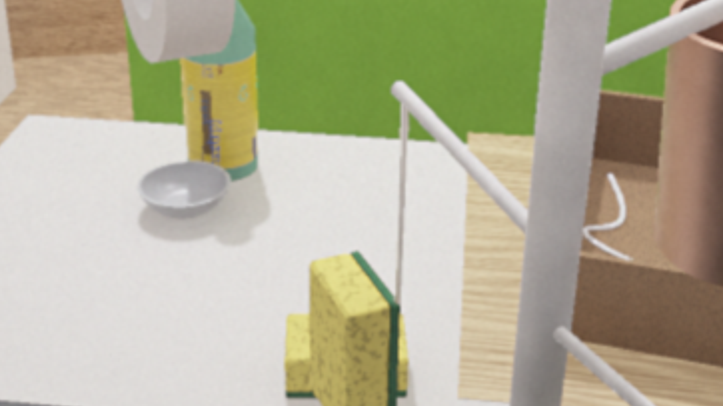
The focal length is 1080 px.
How far away does the bottle at (224, 103) sit from the point where this was shot?
=> roughly 98.5 cm
how far away is the bowl at (184, 189) from the camera in this shot
=> roughly 100.4 cm
distance camera pixel (626, 337)
=> roughly 81.3 cm
Guess how far pixel (494, 121) is from the lens.
=> roughly 148.0 cm
From where this photo was taken, how far away is pixel (650, 273)?
=> roughly 78.1 cm
